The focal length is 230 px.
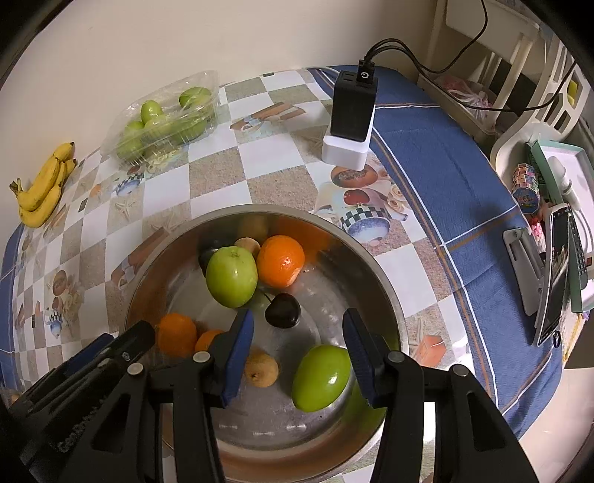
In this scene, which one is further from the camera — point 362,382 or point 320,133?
point 320,133

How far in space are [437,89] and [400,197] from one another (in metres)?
0.368

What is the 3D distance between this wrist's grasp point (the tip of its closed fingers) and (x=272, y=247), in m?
0.061

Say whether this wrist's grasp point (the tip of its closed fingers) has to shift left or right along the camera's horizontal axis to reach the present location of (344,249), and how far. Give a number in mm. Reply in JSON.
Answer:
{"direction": "right", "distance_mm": 36}

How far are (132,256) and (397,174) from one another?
317 mm

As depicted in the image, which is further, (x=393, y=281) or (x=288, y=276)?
(x=393, y=281)

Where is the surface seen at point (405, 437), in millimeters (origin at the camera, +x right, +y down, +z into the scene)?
(26, 44, 37)

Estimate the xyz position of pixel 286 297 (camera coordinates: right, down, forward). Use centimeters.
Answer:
(-0.7, 3.2, 17.3)

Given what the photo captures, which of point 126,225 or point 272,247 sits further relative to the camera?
point 126,225

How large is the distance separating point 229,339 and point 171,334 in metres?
0.094

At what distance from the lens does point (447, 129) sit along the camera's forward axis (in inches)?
10.54

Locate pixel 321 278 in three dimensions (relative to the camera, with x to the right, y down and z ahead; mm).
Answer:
(22, 19, 193)

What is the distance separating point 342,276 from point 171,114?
13.36 inches

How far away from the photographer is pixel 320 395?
133 millimetres

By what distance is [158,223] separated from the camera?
22.3cm

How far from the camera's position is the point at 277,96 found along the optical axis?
295 mm

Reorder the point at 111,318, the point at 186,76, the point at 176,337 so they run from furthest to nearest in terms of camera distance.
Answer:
the point at 186,76 → the point at 111,318 → the point at 176,337

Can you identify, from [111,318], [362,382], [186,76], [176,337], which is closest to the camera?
[362,382]

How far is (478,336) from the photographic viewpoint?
0.164 m

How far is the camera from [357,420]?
139 mm

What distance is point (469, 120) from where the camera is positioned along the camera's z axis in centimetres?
28.9

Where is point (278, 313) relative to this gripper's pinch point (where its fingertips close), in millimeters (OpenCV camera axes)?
(-14, 7, 38)

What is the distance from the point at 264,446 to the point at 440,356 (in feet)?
0.571

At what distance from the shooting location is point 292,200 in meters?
0.224

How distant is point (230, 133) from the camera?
0.266m

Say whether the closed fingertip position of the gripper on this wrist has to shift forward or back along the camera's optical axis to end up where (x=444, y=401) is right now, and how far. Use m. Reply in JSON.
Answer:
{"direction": "back", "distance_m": 0.075}

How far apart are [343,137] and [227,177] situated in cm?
13.5
